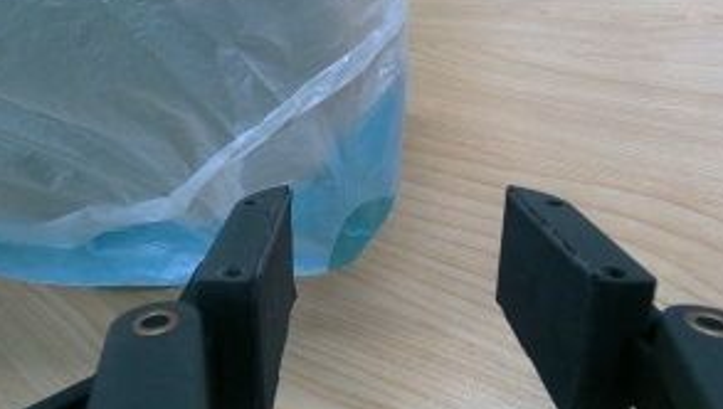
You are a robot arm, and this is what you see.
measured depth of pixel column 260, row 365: 8cm
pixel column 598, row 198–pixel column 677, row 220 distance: 3cm
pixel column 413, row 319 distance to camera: 18cm
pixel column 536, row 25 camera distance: 32cm
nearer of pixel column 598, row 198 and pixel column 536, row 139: pixel column 598, row 198
